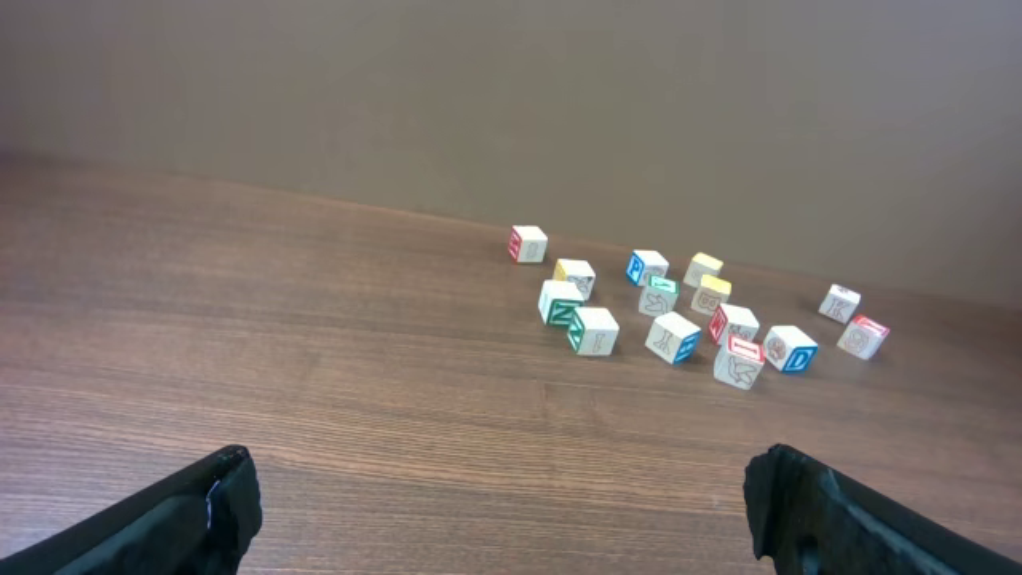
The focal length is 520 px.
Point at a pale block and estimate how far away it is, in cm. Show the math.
Location: (594, 328)
Edges: (567, 331), (618, 331)
Span in the image = 618 − 567 = 51 px
Physical span ≈ 4.2 cm
Distance from the camera = focal length × physical span / span in the image = 520 × 4.2 / 51 = 42.8 cm
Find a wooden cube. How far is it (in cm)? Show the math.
Location: (740, 356)
Edges: (730, 383), (748, 340)
Span in the image = √((748 − 730)² + (383 − 340)²) = 47 px
Physical span ≈ 3.9 cm
Distance from the camera = focal length × physical span / span in the image = 520 × 3.9 / 47 = 43.1 cm
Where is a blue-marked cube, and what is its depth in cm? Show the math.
Location: (647, 264)
Edges: (628, 267), (668, 267)
Span in the image = 668 − 628 = 40 px
Physical span ≈ 4.2 cm
Distance from the camera = focal length × physical span / span in the image = 520 × 4.2 / 40 = 54.6 cm
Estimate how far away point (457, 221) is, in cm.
61.6
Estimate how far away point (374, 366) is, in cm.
36.9
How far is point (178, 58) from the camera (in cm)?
52.6
